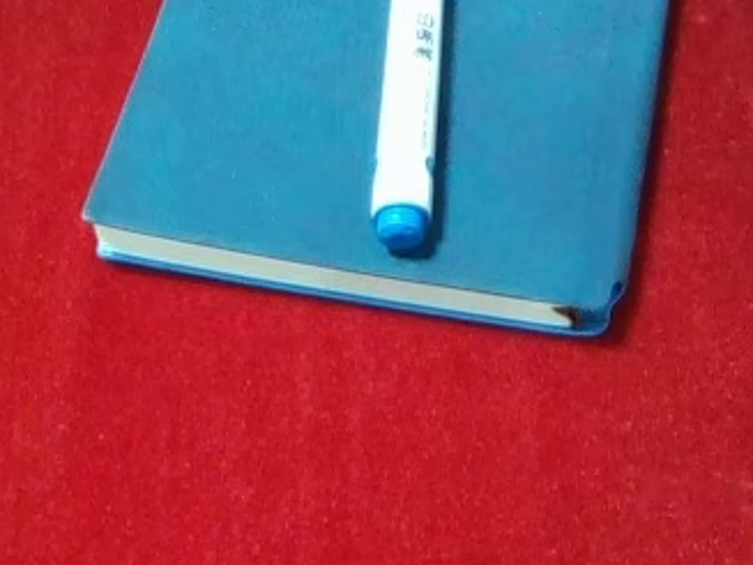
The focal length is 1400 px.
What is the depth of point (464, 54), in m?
0.429
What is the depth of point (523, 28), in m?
0.433
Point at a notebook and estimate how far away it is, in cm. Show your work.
Position in the image: (236, 169)
Edge pixels: (163, 6), (657, 81)
Span in the image = √((657 - 163)² + (81 - 6)²) = 500 px
Physical span ≈ 15.4 cm
Depth = focal length · physical span / span in the image = 1400 · 15.4 / 500 = 43.1 cm
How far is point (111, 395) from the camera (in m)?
0.398
